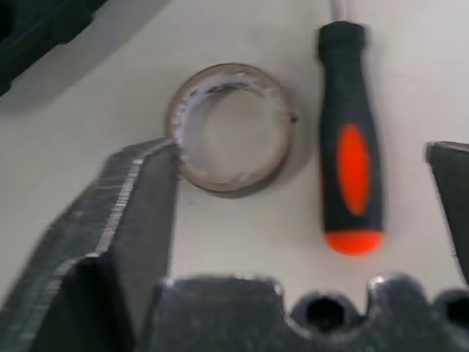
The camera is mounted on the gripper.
Could a parallel gripper set to 50 mm close around the screwdriver handle?
a: No
b: Yes
b
Give me the longest visible dimension of the screwdriver handle.
a: 150 mm
b: 92 mm
b
